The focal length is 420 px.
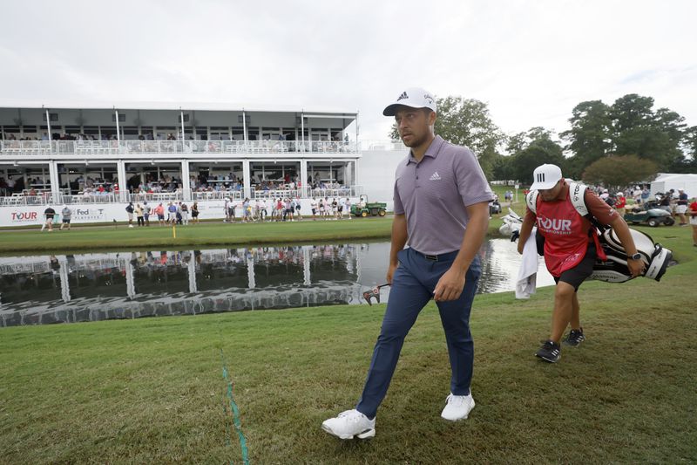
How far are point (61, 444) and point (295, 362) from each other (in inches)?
74.7

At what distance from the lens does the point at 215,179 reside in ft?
136

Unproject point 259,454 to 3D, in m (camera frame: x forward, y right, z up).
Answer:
(2.52, -0.54, -1.33)

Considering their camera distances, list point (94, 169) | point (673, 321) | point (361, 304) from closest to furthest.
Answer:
point (673, 321) < point (361, 304) < point (94, 169)

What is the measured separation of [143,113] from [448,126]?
35.2 meters

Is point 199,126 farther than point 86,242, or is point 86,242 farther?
point 199,126

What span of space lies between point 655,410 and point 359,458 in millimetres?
2139

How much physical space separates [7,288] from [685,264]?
707 inches

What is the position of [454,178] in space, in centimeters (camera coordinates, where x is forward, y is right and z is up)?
(279, 70, 36)

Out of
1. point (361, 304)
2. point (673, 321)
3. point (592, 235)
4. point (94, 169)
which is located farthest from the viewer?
point (94, 169)

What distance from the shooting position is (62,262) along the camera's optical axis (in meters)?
15.7

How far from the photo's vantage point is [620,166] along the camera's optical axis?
179 ft

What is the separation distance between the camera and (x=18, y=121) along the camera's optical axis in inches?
1542

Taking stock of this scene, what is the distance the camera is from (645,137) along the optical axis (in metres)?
73.1

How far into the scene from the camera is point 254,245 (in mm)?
18922

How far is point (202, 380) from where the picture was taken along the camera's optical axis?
3.62m

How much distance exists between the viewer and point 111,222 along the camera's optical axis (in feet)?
107

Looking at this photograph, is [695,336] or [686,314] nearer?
[695,336]

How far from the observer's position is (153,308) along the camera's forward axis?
923 cm

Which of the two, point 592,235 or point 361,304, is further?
point 361,304

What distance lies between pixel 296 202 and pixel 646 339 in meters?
32.2

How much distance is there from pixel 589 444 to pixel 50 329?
304 inches

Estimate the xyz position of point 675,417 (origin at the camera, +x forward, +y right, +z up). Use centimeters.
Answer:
(284, 222, -125)
